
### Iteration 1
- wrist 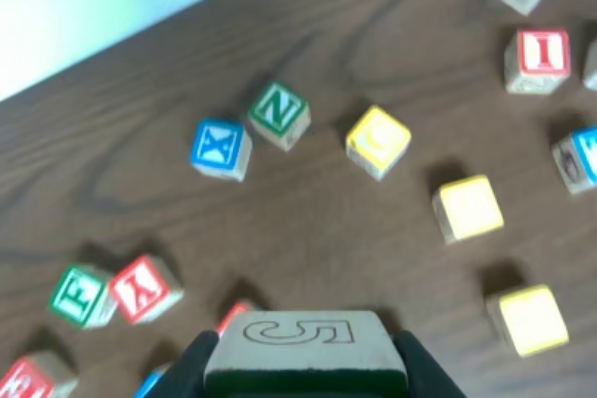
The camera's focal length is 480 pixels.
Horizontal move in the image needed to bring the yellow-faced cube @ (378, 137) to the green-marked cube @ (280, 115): left.
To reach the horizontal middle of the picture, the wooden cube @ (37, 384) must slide right.

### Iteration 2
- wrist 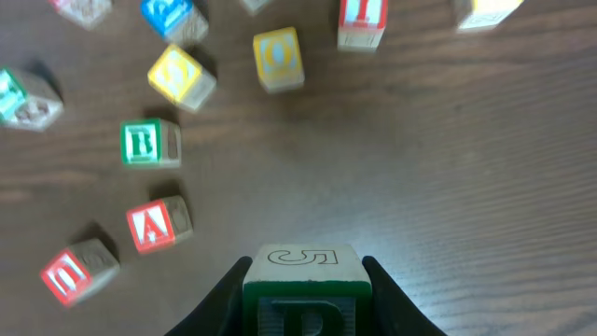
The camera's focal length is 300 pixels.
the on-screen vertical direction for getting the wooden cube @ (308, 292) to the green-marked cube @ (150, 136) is up
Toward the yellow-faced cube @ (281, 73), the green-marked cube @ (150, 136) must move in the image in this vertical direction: up.
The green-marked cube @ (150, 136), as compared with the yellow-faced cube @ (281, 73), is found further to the left in the image.
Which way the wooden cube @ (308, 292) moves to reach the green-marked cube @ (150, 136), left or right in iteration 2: left.
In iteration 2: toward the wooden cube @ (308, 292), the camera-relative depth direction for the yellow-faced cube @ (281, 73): closer
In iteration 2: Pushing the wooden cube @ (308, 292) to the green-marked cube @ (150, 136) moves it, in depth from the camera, farther
